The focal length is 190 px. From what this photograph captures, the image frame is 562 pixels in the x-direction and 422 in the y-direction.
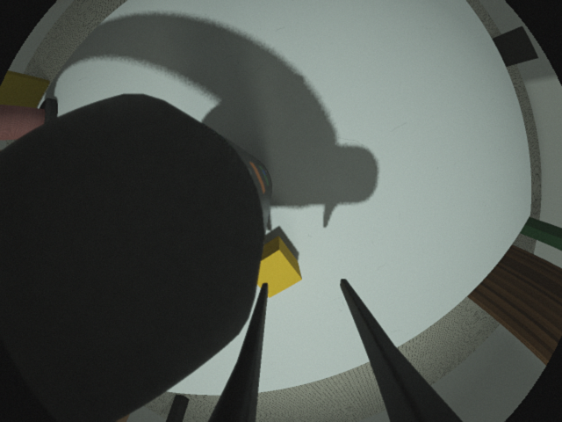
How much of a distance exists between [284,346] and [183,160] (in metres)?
0.247

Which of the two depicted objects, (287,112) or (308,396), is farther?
(308,396)

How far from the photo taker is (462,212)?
0.166 metres

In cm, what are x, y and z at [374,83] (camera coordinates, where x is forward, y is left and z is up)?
(13.7, -8.8, 12.0)

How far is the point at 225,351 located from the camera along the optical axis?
0.196 metres

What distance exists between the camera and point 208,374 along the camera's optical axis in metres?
0.211

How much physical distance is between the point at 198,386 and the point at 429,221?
17.70 inches

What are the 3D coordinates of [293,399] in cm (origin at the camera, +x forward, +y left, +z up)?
(138.2, -14.1, -209.1)

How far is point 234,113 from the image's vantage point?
0.466 feet

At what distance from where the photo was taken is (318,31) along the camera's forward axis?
0.408ft

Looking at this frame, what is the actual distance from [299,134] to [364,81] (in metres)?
0.086

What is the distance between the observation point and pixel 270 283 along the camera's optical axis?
0.457 feet

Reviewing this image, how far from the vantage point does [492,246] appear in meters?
0.183

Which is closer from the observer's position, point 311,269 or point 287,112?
point 287,112

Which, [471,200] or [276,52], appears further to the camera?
[471,200]

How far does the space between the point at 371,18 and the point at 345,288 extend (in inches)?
10.46

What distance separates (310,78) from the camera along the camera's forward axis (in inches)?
5.38
